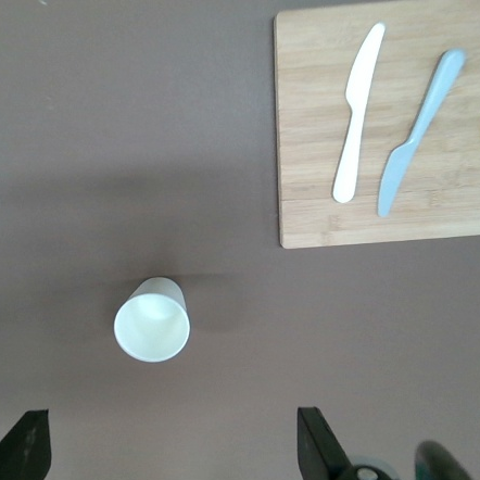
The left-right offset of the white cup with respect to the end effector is 4.4 cm left.
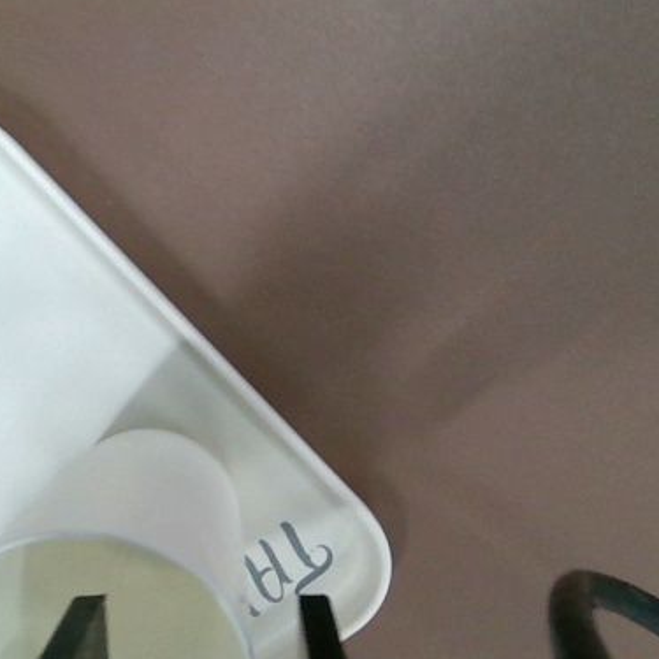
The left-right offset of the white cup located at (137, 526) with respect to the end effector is 1.3 cm left.
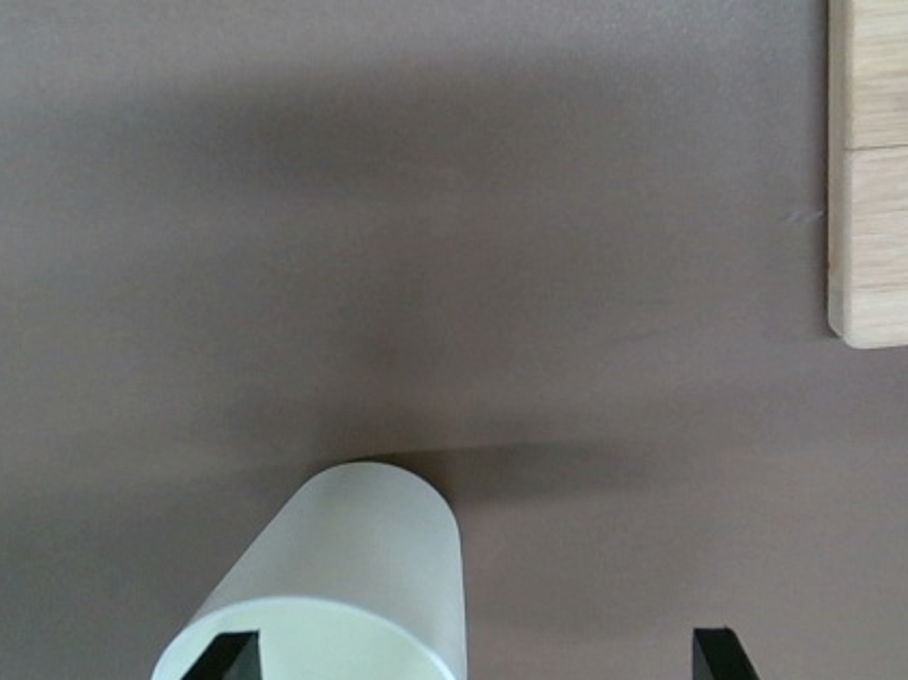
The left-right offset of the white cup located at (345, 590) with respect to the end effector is 3.1 cm left.
